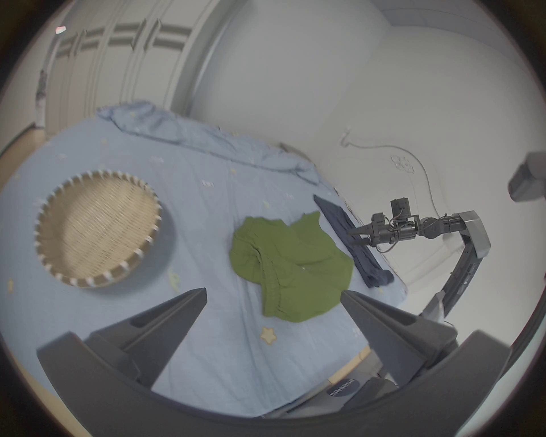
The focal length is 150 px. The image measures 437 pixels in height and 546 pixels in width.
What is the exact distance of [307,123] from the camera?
5.489 feet

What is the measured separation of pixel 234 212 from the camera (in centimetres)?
45.7

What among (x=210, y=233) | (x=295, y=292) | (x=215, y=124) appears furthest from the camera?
(x=215, y=124)

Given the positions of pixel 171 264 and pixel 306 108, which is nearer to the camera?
pixel 171 264

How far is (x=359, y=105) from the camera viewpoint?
115.4 cm

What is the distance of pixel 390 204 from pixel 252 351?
1.144m

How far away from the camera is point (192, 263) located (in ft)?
0.924

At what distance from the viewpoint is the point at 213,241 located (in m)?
0.346

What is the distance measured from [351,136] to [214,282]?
1.591 meters

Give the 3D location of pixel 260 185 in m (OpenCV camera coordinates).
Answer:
(-0.061, -0.150, 0.665)

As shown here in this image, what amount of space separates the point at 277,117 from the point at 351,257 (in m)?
1.673

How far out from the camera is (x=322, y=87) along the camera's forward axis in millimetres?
1334

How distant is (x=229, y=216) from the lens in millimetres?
436

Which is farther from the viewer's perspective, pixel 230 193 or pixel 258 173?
pixel 258 173

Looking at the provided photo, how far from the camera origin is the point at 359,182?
1.114m

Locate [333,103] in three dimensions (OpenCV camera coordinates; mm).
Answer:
(765, -1460, 1507)

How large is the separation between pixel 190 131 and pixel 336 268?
36.90 inches

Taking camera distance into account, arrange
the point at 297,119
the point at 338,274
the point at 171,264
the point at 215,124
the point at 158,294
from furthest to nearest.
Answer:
1. the point at 297,119
2. the point at 215,124
3. the point at 338,274
4. the point at 171,264
5. the point at 158,294

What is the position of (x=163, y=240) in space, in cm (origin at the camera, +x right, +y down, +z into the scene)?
(-24.1, 4.9, 27.5)

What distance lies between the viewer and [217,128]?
903 millimetres

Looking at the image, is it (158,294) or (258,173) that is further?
(258,173)

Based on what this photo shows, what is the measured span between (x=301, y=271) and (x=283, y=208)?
0.332 meters

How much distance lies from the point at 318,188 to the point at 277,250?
84.0cm
